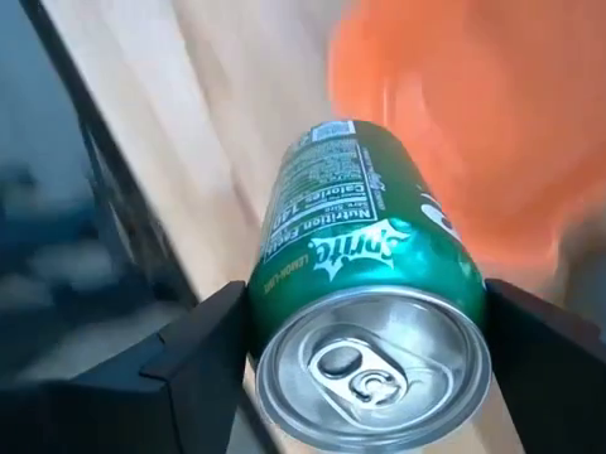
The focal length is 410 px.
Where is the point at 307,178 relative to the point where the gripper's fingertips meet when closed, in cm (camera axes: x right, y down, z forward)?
(-1.6, -3.2, 0.8)

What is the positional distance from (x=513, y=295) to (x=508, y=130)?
0.892 feet

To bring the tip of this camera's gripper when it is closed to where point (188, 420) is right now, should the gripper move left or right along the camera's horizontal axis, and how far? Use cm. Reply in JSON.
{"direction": "left", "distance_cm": 3.6}

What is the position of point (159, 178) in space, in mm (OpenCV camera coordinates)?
(-139, -47, 409)

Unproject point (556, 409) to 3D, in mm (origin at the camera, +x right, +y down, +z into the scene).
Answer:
(44, 32, 68)

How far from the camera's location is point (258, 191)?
384mm

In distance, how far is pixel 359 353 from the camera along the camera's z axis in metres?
0.089

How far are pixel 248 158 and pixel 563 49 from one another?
274 millimetres

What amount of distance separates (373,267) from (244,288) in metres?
0.033

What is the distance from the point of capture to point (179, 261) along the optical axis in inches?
16.27

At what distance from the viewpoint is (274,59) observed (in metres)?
0.365

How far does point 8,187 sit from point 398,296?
0.507m

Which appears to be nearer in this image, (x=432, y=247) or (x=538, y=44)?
(x=432, y=247)

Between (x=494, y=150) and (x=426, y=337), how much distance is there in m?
0.280

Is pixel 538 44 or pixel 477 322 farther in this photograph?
pixel 538 44

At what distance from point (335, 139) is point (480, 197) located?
0.237m

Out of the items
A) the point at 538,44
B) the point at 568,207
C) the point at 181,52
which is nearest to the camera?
the point at 568,207

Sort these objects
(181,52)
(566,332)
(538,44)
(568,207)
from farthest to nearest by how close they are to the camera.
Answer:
(181,52)
(538,44)
(568,207)
(566,332)

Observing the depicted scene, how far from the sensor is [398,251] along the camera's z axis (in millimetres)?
85

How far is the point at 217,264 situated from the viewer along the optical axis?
0.404 meters

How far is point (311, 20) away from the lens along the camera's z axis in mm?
352

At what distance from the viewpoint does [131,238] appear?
1.382 ft

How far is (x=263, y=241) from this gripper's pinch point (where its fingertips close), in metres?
0.032

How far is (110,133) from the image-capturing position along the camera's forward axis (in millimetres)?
417

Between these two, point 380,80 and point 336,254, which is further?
point 380,80

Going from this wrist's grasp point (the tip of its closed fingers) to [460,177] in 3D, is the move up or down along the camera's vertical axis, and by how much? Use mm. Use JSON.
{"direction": "up", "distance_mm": 60}

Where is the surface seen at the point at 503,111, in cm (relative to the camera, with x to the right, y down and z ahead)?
(16.0, -9.2, 31.6)
